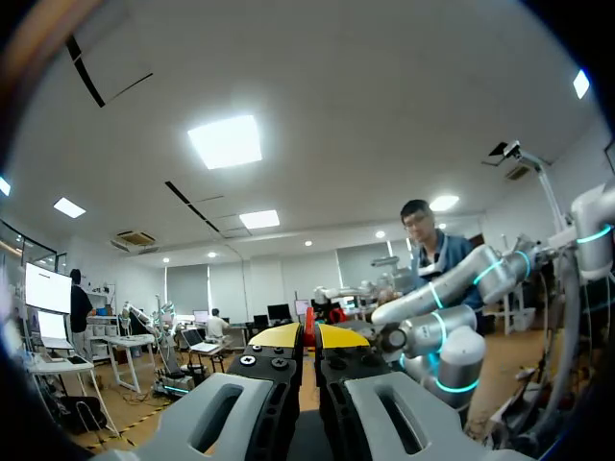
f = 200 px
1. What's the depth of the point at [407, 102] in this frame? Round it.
134 centimetres.
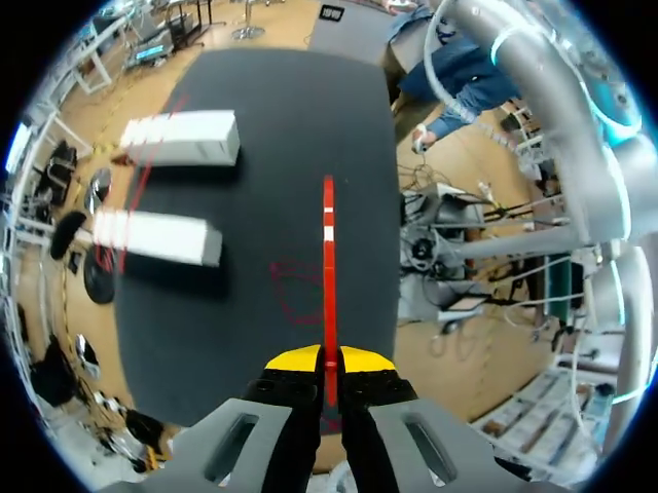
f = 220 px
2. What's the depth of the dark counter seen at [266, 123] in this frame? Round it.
44 centimetres.
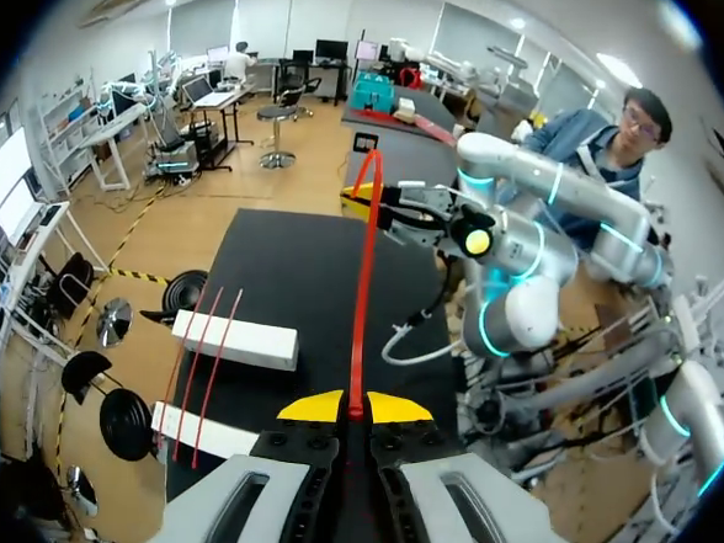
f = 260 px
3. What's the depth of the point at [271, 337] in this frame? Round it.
48 centimetres.
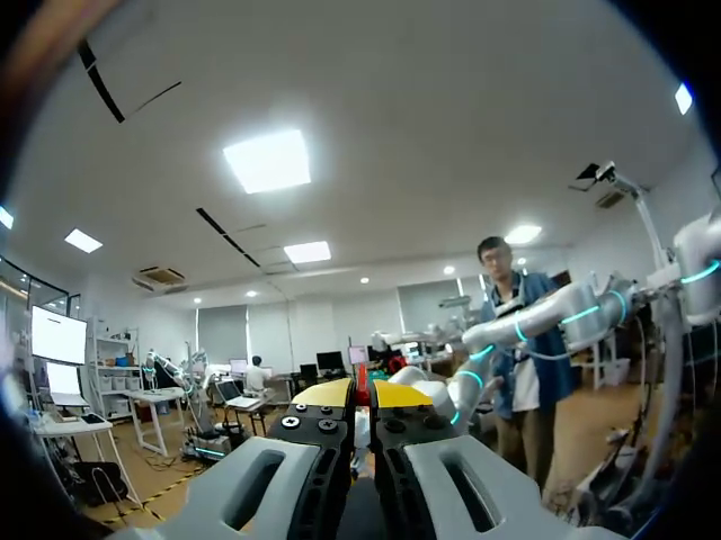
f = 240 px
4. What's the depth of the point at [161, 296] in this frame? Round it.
352 centimetres.
